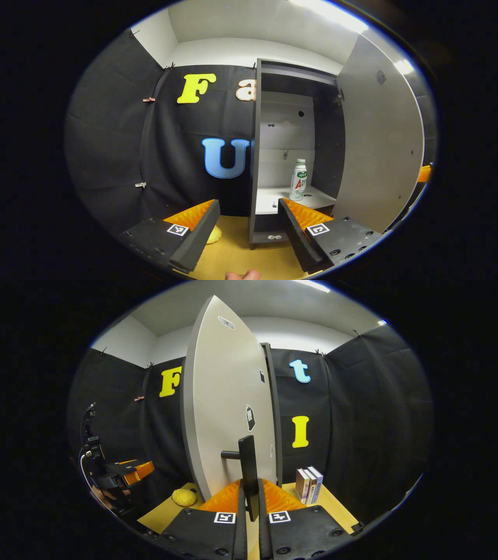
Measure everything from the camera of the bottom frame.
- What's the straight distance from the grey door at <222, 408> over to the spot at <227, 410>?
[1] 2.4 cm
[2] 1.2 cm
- [2]
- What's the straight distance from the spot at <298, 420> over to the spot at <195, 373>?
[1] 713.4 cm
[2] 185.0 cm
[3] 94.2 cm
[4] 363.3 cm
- [3]
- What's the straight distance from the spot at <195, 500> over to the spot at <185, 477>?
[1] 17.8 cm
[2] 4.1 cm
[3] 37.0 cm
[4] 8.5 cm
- [3]
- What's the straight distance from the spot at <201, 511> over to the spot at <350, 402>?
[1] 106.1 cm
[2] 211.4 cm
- [1]
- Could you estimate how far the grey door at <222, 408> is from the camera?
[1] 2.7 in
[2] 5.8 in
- [2]
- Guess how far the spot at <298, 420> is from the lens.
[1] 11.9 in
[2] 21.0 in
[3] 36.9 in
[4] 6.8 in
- [3]
